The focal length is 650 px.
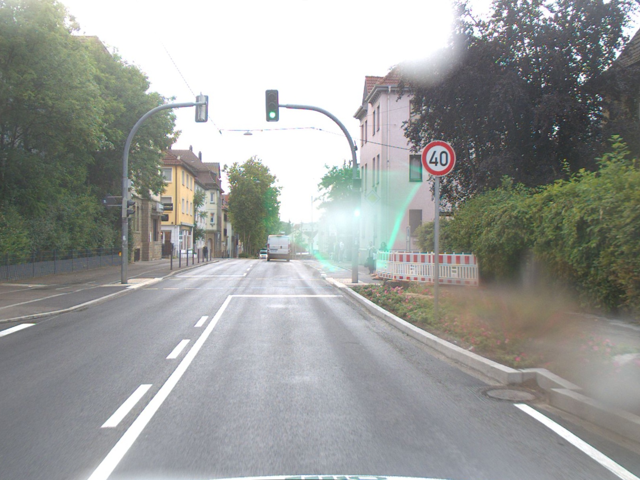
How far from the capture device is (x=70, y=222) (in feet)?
97.8

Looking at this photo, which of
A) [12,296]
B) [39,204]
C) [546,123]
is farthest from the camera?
[39,204]

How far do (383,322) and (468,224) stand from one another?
376 inches

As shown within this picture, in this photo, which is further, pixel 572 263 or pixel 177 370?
pixel 572 263

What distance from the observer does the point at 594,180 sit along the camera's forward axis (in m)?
12.9

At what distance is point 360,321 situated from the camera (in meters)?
11.8

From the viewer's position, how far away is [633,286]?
11.3 meters

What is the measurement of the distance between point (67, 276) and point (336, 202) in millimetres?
43655

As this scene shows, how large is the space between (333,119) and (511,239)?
8.30m

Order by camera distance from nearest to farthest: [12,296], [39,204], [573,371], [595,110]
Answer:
1. [573,371]
2. [12,296]
3. [595,110]
4. [39,204]

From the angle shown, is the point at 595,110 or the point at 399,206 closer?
the point at 595,110

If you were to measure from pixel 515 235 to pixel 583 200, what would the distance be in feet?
13.2

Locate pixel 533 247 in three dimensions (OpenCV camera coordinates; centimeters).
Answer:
(477, 16, 1456)

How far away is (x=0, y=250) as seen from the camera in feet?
73.6

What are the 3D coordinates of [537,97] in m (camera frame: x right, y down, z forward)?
(7.19, -4.50, 21.61)

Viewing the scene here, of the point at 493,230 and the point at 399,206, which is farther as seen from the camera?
the point at 399,206

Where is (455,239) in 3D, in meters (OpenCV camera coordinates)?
(4.52, -0.04, 21.77)

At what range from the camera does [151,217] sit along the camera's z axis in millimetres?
49651

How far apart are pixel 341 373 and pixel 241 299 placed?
8713mm

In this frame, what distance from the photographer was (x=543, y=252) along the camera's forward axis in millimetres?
14526

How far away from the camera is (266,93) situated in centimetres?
2194

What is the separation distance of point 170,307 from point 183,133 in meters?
28.7

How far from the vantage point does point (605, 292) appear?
41.6ft
